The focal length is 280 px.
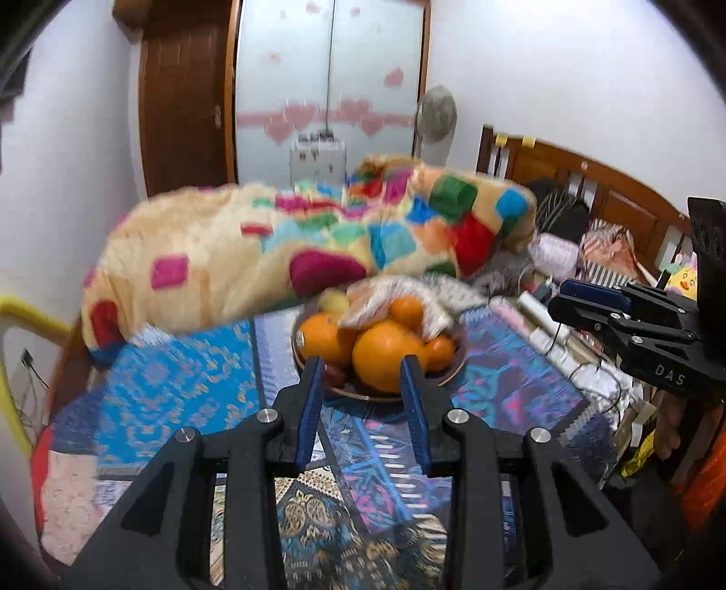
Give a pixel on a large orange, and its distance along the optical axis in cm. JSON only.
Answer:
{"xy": [384, 361], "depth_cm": 21.7}

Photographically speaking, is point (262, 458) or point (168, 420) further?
point (168, 420)

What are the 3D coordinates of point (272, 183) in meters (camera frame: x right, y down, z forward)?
(-0.683, -0.821, 1.901)

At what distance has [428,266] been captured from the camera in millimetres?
630

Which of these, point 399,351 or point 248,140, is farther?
point 248,140

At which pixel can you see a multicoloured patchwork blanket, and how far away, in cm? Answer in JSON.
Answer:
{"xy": [318, 245], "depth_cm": 56.2}

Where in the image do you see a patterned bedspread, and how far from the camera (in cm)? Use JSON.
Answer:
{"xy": [182, 386], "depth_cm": 24.5}

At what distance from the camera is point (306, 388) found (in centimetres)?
9.2

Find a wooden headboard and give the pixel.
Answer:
[604,191]

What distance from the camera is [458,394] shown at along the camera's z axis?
0.26 m

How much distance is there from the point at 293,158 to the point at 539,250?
146.4 centimetres

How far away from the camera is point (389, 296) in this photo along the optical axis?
0.26 m

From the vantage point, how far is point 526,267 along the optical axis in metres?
0.78

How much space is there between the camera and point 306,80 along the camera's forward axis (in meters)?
1.55

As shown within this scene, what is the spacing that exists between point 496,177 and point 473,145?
31.1 cm

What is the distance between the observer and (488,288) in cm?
73.0

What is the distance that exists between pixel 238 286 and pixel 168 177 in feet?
7.85

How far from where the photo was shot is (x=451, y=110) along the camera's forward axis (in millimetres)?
1550

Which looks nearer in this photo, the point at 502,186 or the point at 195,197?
the point at 502,186

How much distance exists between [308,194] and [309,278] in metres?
0.63

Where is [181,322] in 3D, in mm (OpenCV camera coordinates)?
(-345, 55, 445)
